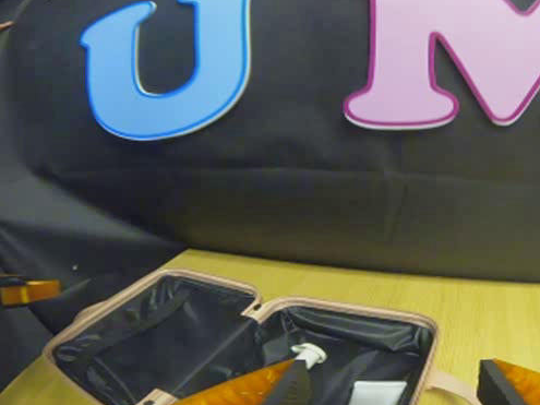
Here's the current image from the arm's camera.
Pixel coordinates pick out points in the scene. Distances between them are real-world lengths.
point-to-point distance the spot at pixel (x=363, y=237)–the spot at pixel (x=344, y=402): 28.3 cm.
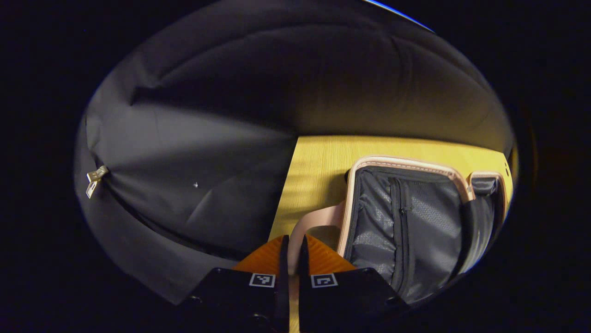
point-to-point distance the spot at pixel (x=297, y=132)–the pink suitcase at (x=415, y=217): 29.8 cm.
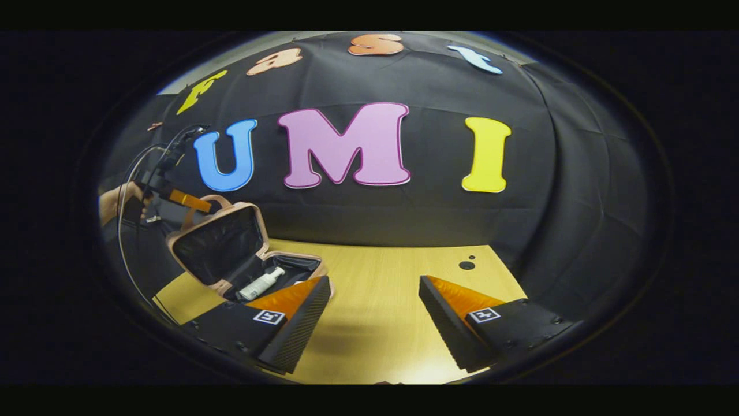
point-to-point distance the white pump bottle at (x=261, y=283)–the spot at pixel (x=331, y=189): 39.1 cm.
